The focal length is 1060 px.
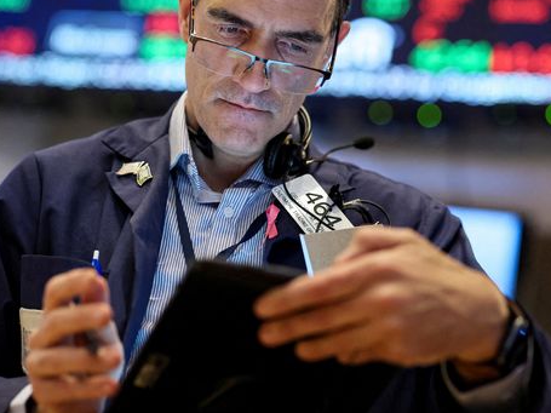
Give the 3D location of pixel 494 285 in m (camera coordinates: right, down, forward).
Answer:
(0.27, 0.10, 1.30)

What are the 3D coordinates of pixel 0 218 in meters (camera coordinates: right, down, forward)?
(-0.41, 0.02, 1.58)

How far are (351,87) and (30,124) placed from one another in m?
1.53

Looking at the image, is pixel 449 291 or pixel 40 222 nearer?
pixel 449 291

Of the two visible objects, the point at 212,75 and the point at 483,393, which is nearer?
the point at 483,393

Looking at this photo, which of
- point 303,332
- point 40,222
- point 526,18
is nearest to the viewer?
point 303,332

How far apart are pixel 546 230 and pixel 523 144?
27.7 inches

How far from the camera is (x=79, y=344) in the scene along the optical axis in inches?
48.7

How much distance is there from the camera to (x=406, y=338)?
1.14 metres

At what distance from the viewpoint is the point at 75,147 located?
5.55 feet

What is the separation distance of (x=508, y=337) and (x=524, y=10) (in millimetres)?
2894

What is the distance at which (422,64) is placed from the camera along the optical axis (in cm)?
396

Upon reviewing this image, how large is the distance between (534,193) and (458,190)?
31 centimetres

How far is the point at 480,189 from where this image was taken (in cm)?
446

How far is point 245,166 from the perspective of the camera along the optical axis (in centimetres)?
177

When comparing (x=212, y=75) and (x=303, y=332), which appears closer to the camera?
(x=303, y=332)

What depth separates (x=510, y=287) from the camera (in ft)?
13.3

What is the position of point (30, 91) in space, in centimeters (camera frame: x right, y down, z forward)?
(-100, -47, 428)

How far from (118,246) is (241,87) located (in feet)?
1.03

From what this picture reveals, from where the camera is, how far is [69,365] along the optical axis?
1.19 meters

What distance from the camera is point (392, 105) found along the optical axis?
3.96 m

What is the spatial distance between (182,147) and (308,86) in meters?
0.22

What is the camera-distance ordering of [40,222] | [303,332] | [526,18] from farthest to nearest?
1. [526,18]
2. [40,222]
3. [303,332]
